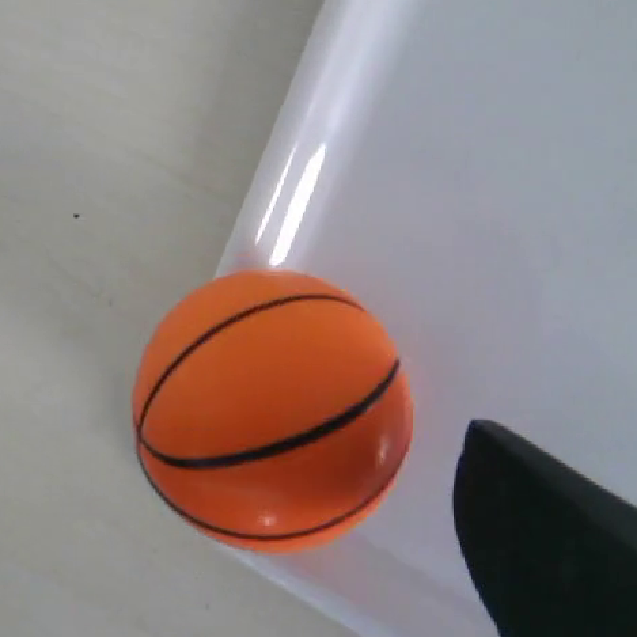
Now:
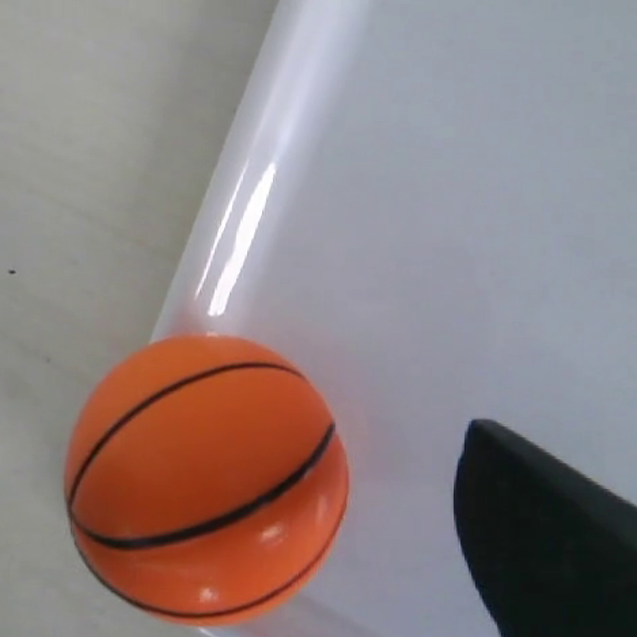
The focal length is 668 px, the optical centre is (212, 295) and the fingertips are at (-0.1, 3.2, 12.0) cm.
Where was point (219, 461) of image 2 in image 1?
[283, 389]
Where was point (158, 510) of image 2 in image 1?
[222, 432]
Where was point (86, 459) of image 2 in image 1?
[156, 384]
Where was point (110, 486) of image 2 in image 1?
[178, 409]
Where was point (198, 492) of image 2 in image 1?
[262, 418]
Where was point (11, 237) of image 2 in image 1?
[77, 182]
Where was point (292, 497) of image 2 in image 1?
[355, 429]
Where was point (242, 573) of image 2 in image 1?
[301, 500]
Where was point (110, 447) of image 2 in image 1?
[180, 371]
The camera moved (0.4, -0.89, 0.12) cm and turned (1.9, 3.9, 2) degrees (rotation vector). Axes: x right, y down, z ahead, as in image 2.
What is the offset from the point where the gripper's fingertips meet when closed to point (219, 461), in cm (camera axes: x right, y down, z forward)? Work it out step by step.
Match in image 1: (283, 389)
Lens distortion: small
With the camera's turn undone = (283, 389) rotated by (-1.9, -3.9, -2) degrees = (241, 409)
Shift in y = 409 − 461 = -52 px
Pixels from centre = 409 − 295 = 114 px
Depth = (focal length × move down − pixels from centre × move ahead) / shift = (668 × (-0.89) − 114 × 0.12) / (-52) = (-594.52 − 13.68) / (-52) = -608.2 / (-52) = 11.7 cm
Right of the camera = (x − centre x) × depth / focal length = (219 − 212) × 11.7 / 668 = 0.1 cm
Down from the camera = (y − centre y) × depth / focal length = (461 − 295) × 11.7 / 668 = 2.9 cm
Offset = (right, down, depth) − fingertips = (0.1, 2.9, 11.7) − (-0.1, 3.2, 12.0) = (0.2, -0.3, -0.3) cm
If I closed now, would that point be between the fingertips? yes
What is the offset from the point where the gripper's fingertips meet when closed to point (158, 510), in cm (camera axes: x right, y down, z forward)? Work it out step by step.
Match in image 1: (222, 432)
Lens distortion: small
With the camera's turn undone = (222, 432) rotated by (-1.9, -3.9, -2) degrees = (182, 456)
Shift in y = 456 − 510 = -54 px
Pixels from centre = 456 − 295 = 161 px
Depth = (focal length × move down − pixels from centre × move ahead) / shift = (668 × (-0.89) − 161 × 0.12) / (-54) = (-594.52 − 19.32) / (-54) = -613.84 / (-54) = 11.4 cm
Right of the camera = (x − centre x) × depth / focal length = (158 − 212) × 11.4 / 668 = -0.9 cm
Down from the camera = (y − centre y) × depth / focal length = (510 − 295) × 11.4 / 668 = 3.7 cm
Offset = (right, down, depth) − fingertips = (-0.9, 3.7, 11.4) − (-0.1, 3.2, 12.0) = (-0.8, 0.5, -0.6) cm
If I closed now, would that point be between the fingertips? yes
